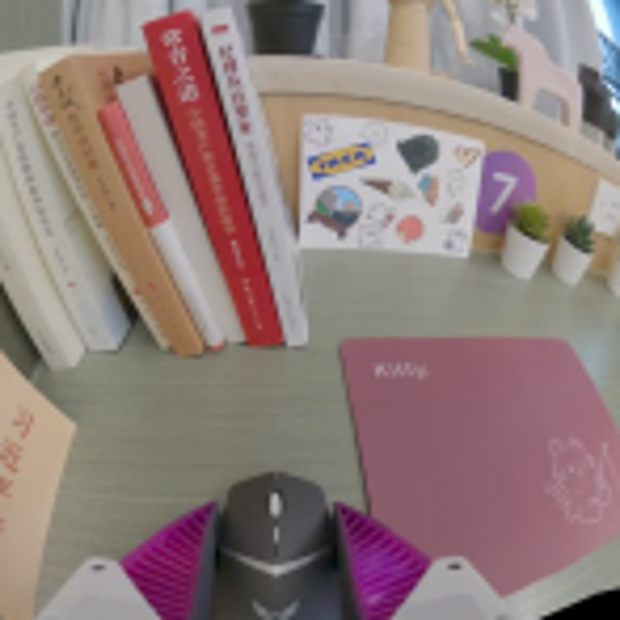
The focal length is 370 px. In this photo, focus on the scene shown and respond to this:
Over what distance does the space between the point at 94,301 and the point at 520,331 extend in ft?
1.279

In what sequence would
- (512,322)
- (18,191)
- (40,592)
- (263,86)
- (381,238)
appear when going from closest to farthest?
(40,592) < (18,191) < (263,86) < (512,322) < (381,238)

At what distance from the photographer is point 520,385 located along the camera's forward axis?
0.275m

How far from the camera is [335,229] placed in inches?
16.05

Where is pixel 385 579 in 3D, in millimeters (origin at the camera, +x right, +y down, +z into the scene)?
(25, 78, 86)

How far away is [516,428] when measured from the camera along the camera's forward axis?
24.2cm

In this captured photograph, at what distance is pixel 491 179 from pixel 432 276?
15.7 centimetres

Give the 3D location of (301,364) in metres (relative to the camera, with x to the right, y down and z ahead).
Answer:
(-0.006, 0.041, 0.280)

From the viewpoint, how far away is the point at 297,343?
286 mm

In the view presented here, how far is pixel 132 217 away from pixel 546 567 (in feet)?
1.134

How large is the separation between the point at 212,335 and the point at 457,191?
1.056 feet

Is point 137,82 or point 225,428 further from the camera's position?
point 225,428

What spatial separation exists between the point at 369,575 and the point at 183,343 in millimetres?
220

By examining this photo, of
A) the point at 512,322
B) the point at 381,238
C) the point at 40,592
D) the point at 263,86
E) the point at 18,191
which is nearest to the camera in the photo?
the point at 40,592

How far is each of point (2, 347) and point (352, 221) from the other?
362 mm

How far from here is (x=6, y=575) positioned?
0.341ft

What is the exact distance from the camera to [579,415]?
25.4cm

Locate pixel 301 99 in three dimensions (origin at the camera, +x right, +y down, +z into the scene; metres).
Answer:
(-0.003, -0.216, 0.330)

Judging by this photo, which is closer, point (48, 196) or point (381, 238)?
point (48, 196)

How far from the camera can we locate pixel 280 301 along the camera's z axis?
0.855ft

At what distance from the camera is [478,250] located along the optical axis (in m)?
0.458

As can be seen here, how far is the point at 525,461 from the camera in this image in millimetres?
219
